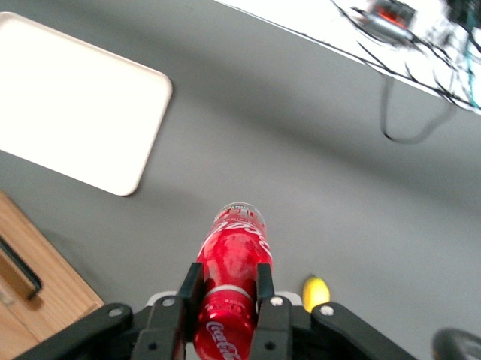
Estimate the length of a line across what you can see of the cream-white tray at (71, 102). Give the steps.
Physical size ≈ 27.3 cm
Edge pixels: (42, 166), (90, 44)
Size in the image = sqrt((90 - 42)^2 + (166 - 44)^2) = 131 px
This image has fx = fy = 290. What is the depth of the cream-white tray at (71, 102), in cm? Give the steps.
Depth = focal length * physical size / size in the image = 290 * 27.3 / 131 = 60.4 cm
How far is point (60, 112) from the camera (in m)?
0.59
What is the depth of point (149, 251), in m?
0.62
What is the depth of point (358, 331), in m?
0.09
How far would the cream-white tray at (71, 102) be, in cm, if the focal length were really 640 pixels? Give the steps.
Depth = focal length * physical size / size in the image = 640 * 27.3 / 131 = 133.4 cm
